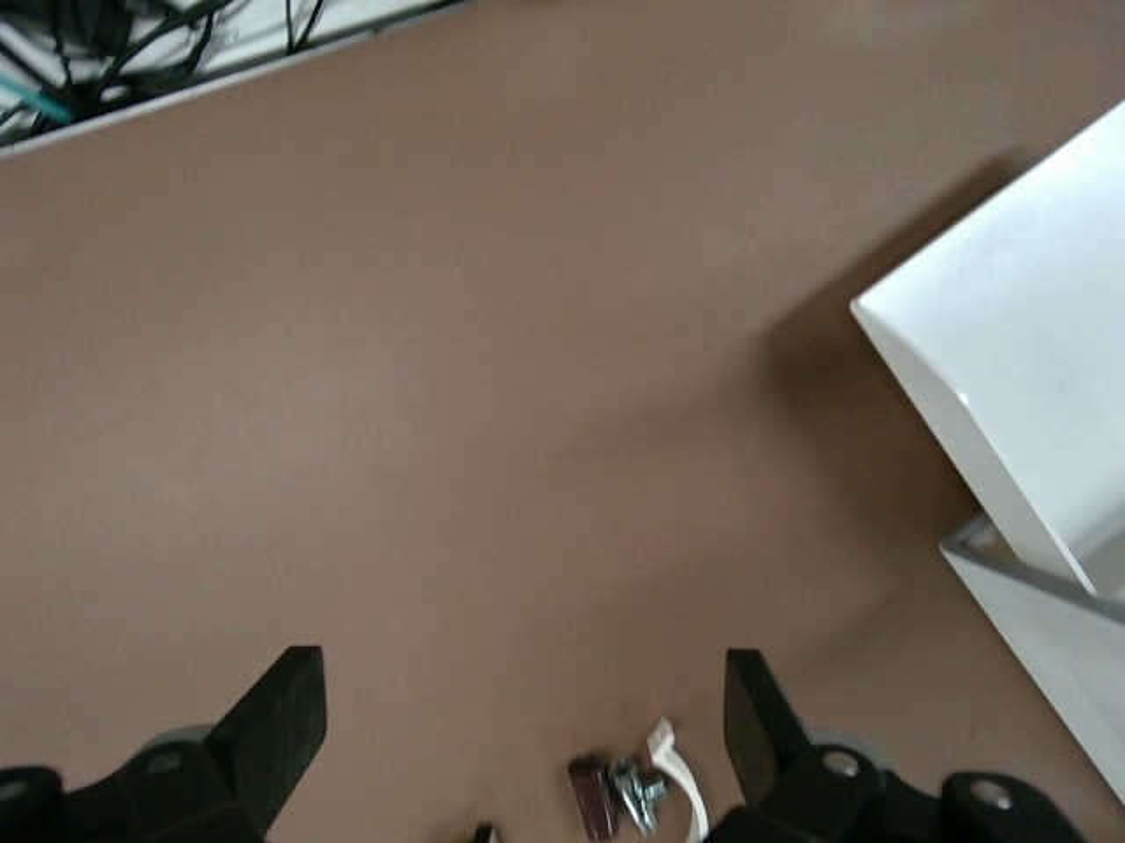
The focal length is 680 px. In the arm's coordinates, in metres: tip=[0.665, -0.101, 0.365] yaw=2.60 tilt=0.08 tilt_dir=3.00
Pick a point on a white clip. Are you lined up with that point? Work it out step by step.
White clip: at (665, 759)
Where the gripper would land: (520, 483)
Gap right in the picture ≈ 0.110 m
Gap up in the picture ≈ -0.227 m
Picture right, in the arm's axes = (cos(yaw), sin(yaw)) = (cos(2.60), sin(2.60)) = (-0.857, 0.516)
Picture up, in the arm's axes = (-sin(yaw), cos(yaw)) = (-0.516, -0.857)
Move = gap right · picture right + gap up · picture up = 0.110 · (-0.857, 0.516) + (-0.227) · (-0.516, -0.857) = (0.023, 0.251) m
Target = tip + move = (0.665, -0.101) + (0.023, 0.251) = (0.688, 0.150) m
Distance to move = √(0.023² + 0.251²) = 0.252 m
Lined up (within 0.02 m)? 0.252 ≥ 0.02, so no
